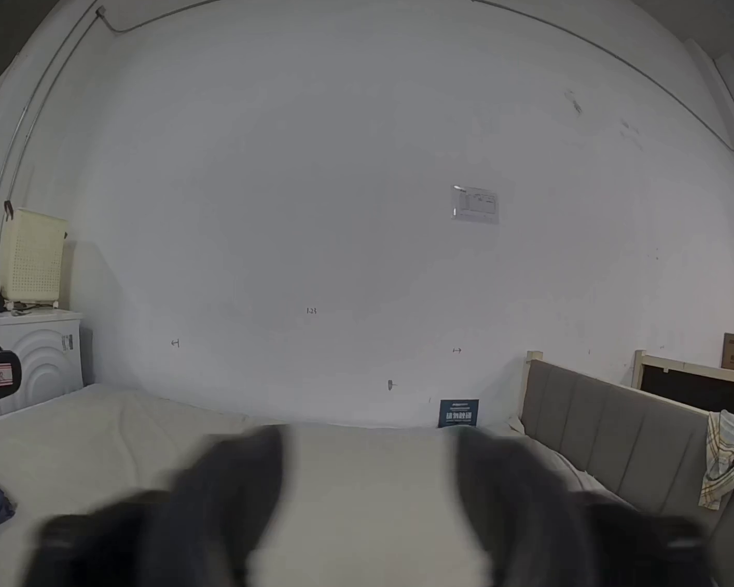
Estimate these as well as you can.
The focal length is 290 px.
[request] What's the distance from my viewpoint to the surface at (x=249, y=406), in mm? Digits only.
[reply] 1143
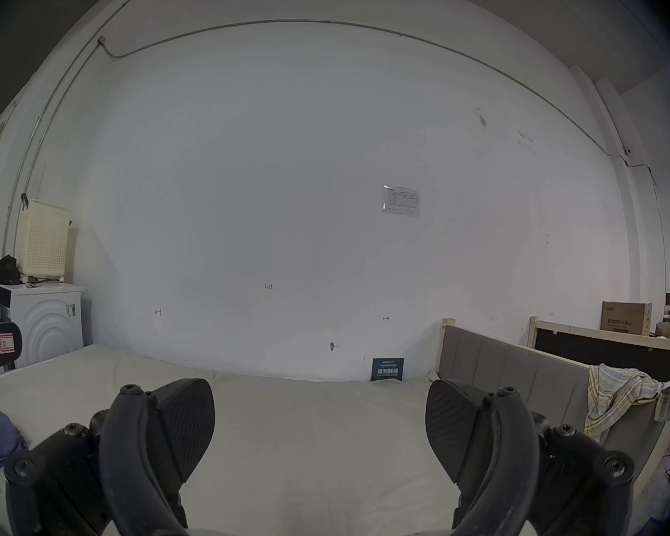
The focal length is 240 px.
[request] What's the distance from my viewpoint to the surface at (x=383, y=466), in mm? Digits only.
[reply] 484
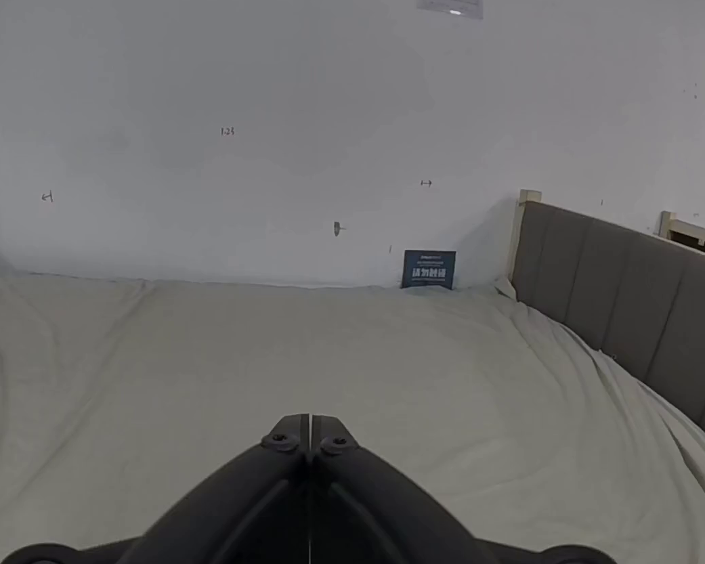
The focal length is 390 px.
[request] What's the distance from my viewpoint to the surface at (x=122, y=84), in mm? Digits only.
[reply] 921
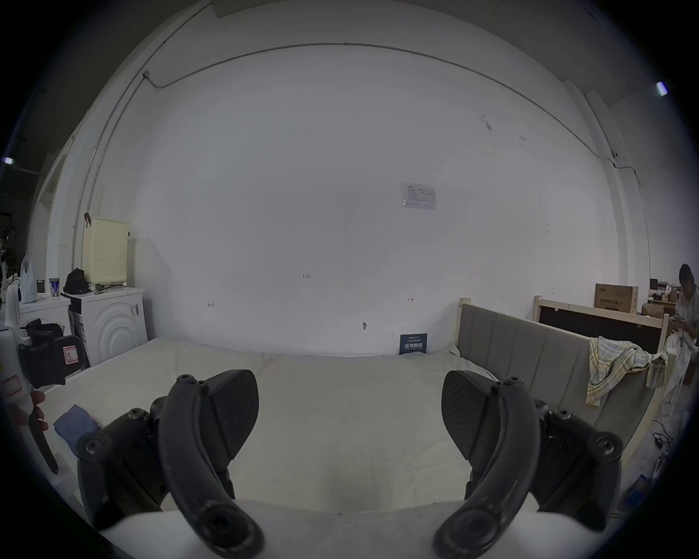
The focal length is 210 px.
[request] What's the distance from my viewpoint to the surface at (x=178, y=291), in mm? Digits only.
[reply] 1115
